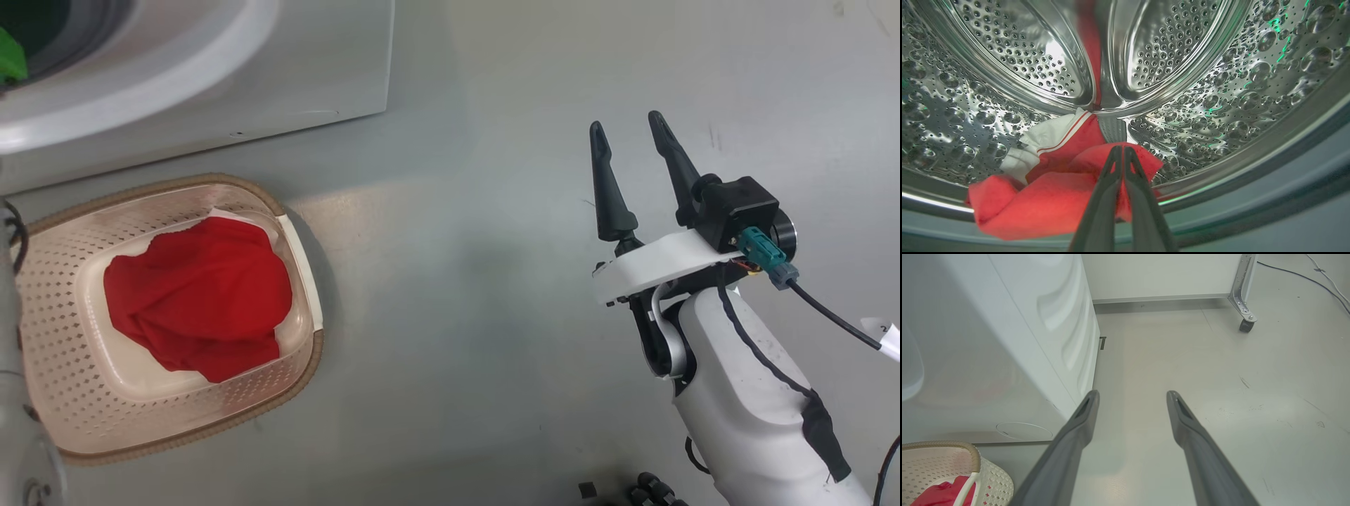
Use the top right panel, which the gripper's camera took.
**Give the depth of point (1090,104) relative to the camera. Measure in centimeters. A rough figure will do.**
~35 centimeters.

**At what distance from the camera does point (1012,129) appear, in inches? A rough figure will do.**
~11 inches.

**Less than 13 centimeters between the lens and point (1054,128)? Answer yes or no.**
No.

